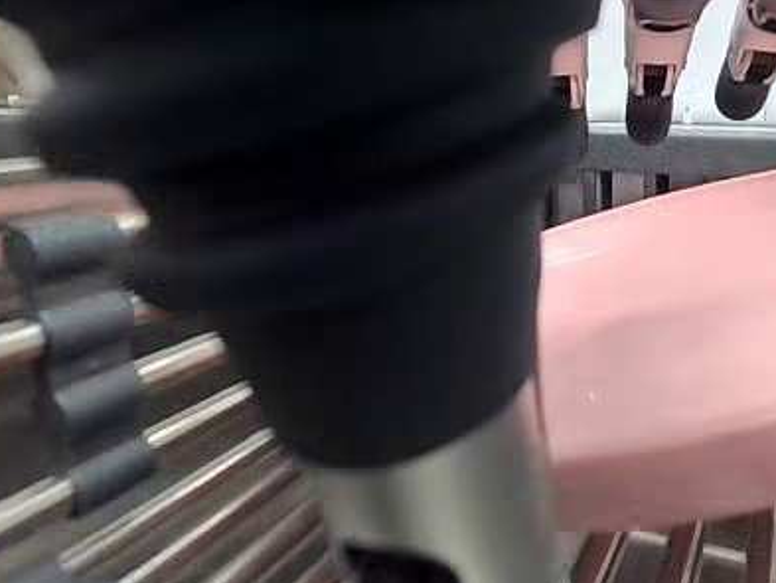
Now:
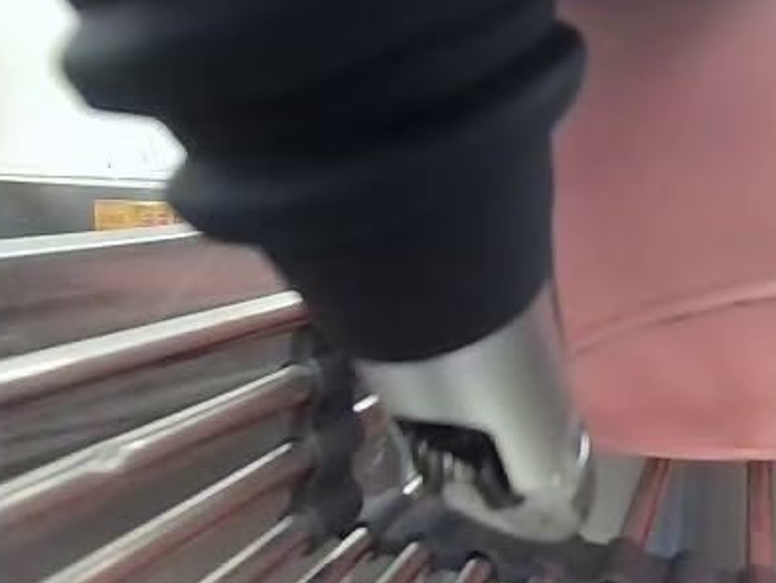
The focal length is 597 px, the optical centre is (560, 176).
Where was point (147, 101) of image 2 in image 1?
on the gripper
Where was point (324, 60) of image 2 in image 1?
on the gripper
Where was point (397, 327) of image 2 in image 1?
on the gripper
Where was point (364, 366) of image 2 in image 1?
on the gripper
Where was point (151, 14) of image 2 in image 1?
on the gripper
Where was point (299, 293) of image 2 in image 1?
on the gripper
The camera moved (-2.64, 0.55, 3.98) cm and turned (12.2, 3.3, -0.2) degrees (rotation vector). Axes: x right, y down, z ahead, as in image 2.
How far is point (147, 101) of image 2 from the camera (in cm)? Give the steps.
In image 1: it moves with the camera, so can't triangulate
Depth ≈ 5.2 cm
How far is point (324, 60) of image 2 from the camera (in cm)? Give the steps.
In image 1: it moves with the camera, so can't triangulate
Depth ≈ 4.7 cm
